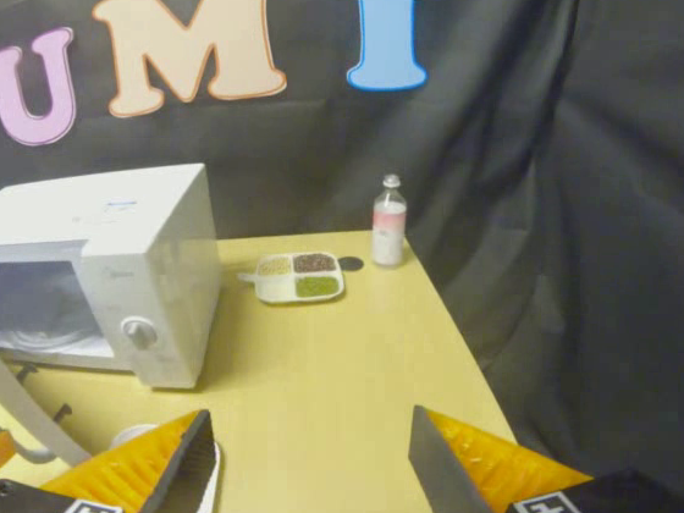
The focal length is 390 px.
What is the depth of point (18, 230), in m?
0.448
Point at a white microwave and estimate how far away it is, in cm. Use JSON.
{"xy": [98, 276], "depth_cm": 40.2}
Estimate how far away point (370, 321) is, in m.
0.619
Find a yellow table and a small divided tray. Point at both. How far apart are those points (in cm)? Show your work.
Yellow table: pixel (330, 379), depth ≈ 52.0 cm
Small divided tray: pixel (299, 276), depth ≈ 73.6 cm
Gap in the image plane ≈ 15.8 cm
Depth gap = 73.6 − 52.0 = 21.6 cm
Straight-line distance = √(gap in the image plane² + depth gap²) = √(15.8² + 21.6²) = 26.8 cm
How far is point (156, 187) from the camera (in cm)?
54.8
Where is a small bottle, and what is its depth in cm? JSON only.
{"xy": [389, 221], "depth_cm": 70.2}
